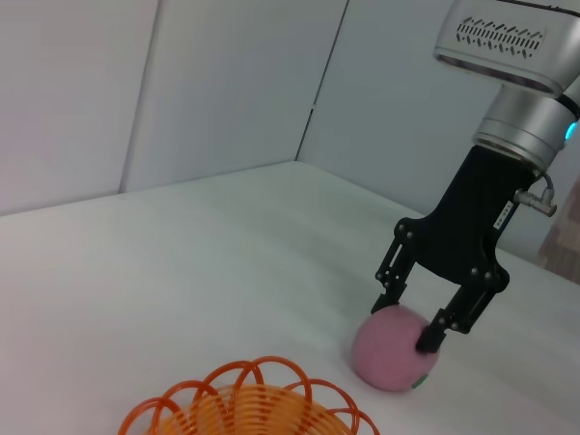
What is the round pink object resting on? The round pink object is on a white surface.
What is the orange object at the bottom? A woven basket
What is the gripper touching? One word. Peach
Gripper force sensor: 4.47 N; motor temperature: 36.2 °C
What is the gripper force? The gripper force is 4.47 N.
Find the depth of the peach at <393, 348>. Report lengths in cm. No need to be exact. 39
